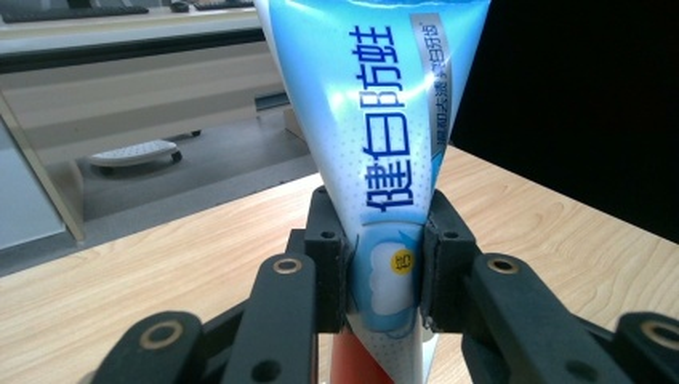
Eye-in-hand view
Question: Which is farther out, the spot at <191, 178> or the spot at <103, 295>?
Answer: the spot at <191, 178>

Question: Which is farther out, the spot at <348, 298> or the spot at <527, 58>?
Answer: the spot at <527, 58>

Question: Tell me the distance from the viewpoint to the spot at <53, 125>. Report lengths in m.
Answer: approx. 1.177 m

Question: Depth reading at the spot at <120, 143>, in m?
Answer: approx. 1.318 m

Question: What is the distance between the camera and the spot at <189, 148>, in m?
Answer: approx. 2.112 m

